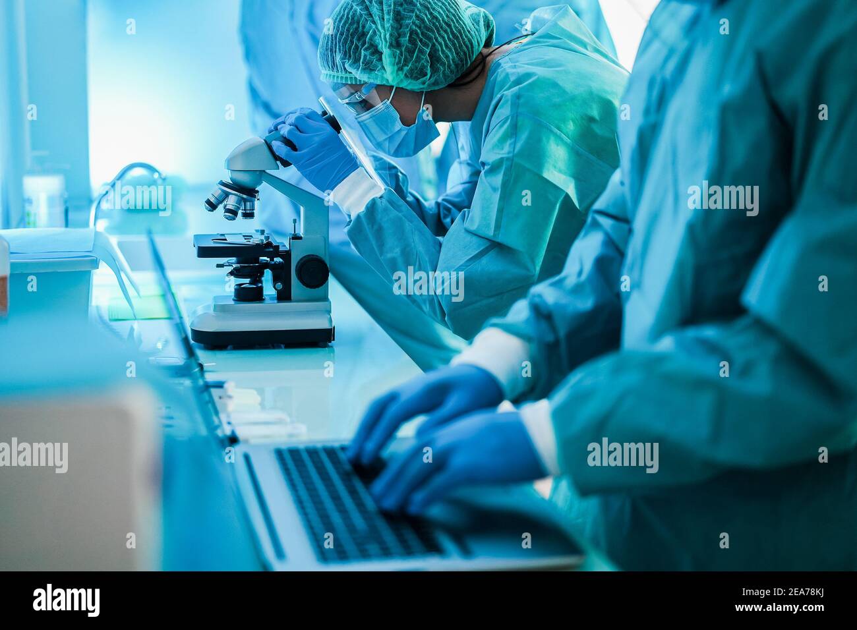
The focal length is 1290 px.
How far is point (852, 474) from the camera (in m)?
1.286
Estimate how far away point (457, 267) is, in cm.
182.3
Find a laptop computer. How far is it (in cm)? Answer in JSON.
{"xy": [351, 522], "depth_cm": 123.9}
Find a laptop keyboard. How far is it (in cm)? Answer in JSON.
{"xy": [348, 510], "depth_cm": 125.7}
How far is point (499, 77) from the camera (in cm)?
186.0
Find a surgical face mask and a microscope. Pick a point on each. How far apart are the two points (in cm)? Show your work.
Surgical face mask: at (396, 131), depth: about 196.3 cm
Microscope: at (265, 259), depth: about 198.0 cm
Gap across the image: about 27.9 cm
Depth gap = 198.0 - 196.3 = 1.7 cm
Total distance = sqrt(gap across the image^2 + depth gap^2) = sqrt(27.9^2 + 1.7^2) = 28.0 cm
